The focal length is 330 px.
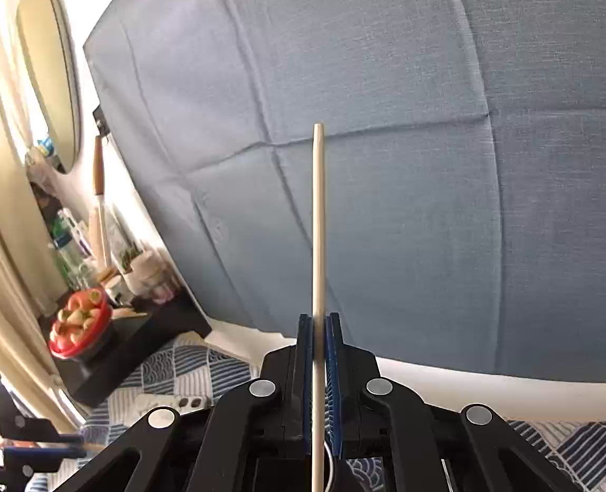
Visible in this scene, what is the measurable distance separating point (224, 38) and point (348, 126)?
16.3 cm

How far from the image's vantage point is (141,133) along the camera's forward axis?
0.446m

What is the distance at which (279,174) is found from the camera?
0.337 m

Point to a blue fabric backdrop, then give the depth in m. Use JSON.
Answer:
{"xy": [471, 130], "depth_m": 0.207}

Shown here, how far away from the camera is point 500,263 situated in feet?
0.818

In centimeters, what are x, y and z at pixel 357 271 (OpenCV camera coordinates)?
(6.0, 2.8, 35.4)

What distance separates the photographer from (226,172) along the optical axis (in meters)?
0.381

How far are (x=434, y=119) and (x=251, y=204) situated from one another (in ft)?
0.780

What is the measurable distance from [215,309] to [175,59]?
0.472 metres

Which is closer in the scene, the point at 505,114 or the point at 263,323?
the point at 505,114

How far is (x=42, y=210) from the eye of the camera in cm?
88.6

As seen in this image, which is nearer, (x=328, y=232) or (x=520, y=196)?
(x=520, y=196)

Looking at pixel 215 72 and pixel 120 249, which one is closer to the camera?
pixel 215 72

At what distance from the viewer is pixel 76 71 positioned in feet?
1.562

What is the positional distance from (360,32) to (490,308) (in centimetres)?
27.8

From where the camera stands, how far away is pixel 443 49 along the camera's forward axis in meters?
0.186

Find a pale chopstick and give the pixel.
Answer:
(319, 231)

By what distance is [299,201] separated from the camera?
1.119ft

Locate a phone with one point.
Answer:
(169,401)

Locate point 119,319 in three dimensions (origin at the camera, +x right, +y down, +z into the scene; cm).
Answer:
(-41.9, 16.6, 64.3)
